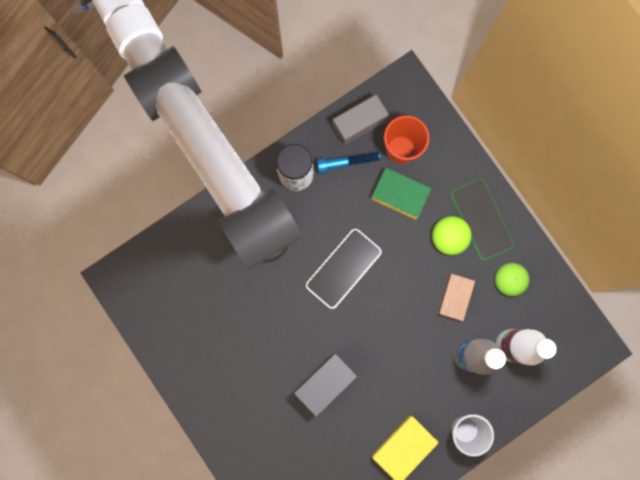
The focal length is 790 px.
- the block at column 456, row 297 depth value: 148 centimeters
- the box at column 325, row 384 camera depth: 143 centimeters
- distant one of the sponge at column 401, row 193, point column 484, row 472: point column 484, row 472
